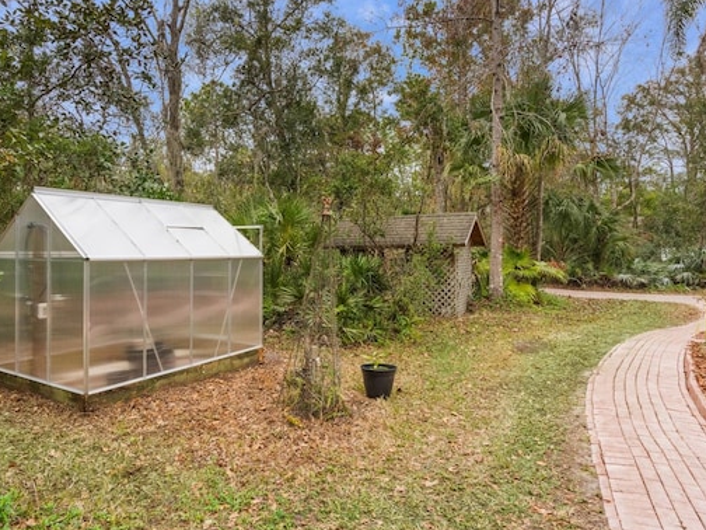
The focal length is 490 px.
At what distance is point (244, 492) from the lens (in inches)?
152

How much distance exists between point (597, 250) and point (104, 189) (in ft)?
55.7

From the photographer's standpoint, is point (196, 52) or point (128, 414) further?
point (196, 52)

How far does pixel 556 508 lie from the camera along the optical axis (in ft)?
12.2

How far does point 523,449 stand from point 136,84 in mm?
13842

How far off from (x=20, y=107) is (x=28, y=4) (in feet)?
7.14

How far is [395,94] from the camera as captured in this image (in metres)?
18.5

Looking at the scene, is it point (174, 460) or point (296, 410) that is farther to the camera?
point (296, 410)

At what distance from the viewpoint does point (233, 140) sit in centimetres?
1905

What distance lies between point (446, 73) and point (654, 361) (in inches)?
525

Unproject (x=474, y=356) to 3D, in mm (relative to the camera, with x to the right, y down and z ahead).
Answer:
(2001, 1517, 8299)

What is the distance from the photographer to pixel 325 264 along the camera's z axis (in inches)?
220

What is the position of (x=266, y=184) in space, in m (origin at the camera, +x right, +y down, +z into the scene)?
(-2.98, -2.78, 16.66)

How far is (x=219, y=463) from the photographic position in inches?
170

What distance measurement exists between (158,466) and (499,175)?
10.2 m

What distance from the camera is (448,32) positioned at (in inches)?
701

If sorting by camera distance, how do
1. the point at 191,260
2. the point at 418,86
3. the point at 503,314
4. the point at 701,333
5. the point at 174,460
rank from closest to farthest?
the point at 174,460, the point at 191,260, the point at 701,333, the point at 503,314, the point at 418,86

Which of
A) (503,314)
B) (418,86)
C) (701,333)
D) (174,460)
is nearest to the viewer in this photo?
(174,460)

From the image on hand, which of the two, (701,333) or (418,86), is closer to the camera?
(701,333)

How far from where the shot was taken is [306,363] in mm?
5414

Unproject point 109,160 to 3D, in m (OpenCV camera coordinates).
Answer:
(-5.28, -2.27, 10.35)

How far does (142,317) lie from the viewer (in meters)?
5.60

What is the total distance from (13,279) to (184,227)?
212 centimetres
